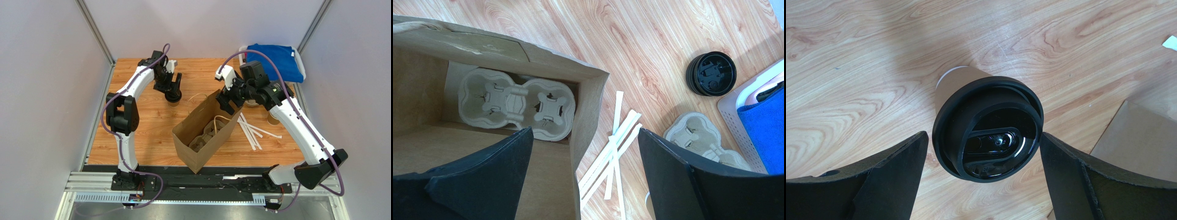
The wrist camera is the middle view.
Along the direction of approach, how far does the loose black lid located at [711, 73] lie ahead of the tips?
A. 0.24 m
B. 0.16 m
A. 0.24 m
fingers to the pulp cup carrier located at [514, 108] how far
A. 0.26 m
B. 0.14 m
A. 0.26 m
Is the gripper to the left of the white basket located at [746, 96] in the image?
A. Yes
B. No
A. Yes
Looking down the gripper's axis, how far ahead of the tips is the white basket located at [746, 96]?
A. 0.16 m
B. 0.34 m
A. 0.16 m
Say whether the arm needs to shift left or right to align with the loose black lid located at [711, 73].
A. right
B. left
A. right
